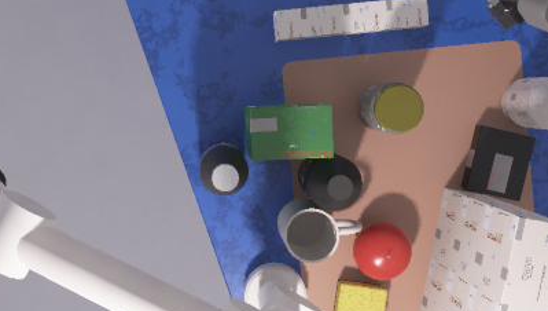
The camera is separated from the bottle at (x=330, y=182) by 1.10 m.
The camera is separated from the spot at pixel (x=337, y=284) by 1.28 m.
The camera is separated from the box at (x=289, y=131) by 1.09 m.
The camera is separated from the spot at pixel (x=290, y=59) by 1.26 m.
